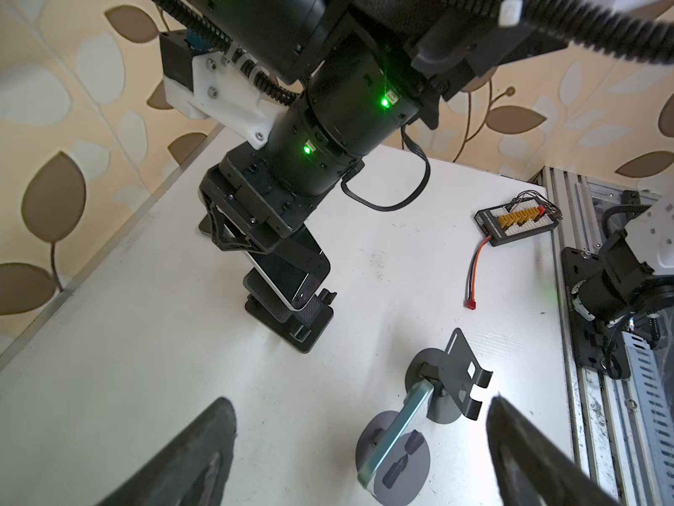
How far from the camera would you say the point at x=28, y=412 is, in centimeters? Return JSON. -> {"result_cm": 36.1}
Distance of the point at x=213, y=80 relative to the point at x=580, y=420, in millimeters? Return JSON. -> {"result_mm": 518}
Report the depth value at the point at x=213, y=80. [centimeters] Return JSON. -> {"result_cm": 19.7}
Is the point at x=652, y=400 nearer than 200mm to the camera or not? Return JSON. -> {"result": false}
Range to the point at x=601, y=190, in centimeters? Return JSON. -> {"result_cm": 54.7}
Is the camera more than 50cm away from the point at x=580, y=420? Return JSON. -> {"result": false}
